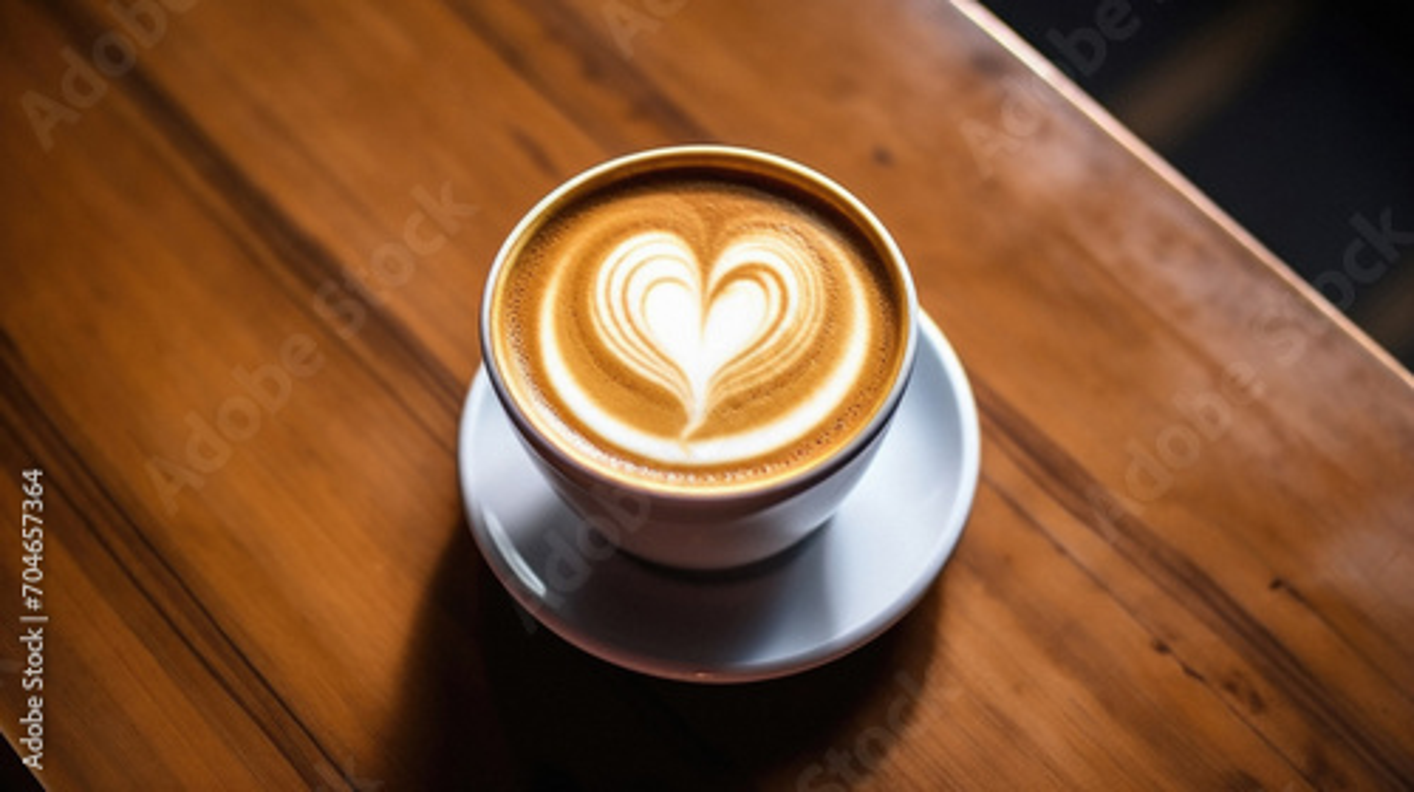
Measured point to point, the white ceramic coffee cup located at [714, 510] and the cup rim located at [773, 173] are 9.4 cm apart.
To grasp the white ceramic coffee cup, the gripper must open about 9.6 cm.
The width across the white saucer works out to 11.5 cm.
Width-wise, the cup rim located at [773, 173] comes in at 10.4 cm.
From the lens, the white saucer is about 46.0 cm away.
